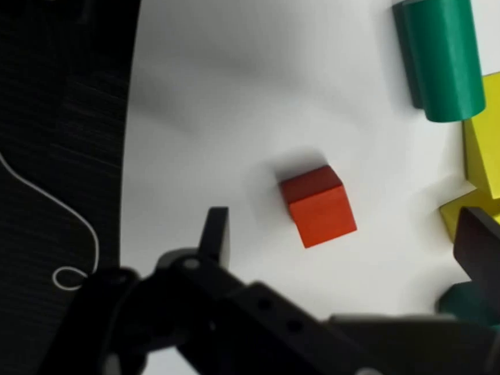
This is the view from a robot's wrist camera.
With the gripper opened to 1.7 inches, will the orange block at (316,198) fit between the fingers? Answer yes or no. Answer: Yes.
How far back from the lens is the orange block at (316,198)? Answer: ~8.7 inches.
